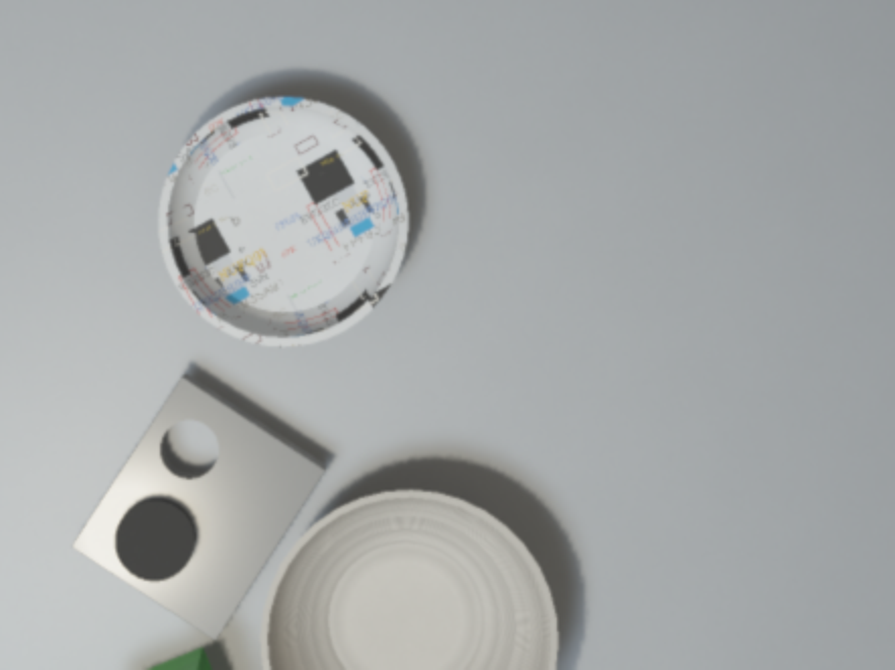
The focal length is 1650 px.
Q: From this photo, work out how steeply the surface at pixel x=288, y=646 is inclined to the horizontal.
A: about 56°
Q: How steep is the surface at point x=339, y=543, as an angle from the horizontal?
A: about 47°
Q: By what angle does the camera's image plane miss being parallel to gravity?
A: about 84°
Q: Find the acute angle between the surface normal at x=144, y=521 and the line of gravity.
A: about 0°
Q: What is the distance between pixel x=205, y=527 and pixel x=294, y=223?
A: about 5.6 inches
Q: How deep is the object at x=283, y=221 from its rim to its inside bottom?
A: about 0.9 inches
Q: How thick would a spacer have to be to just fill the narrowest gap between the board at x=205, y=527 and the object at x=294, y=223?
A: about 1.1 inches
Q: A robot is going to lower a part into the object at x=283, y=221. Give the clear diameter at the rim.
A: about 4.0 inches
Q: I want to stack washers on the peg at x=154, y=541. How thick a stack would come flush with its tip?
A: about 0.3 inches
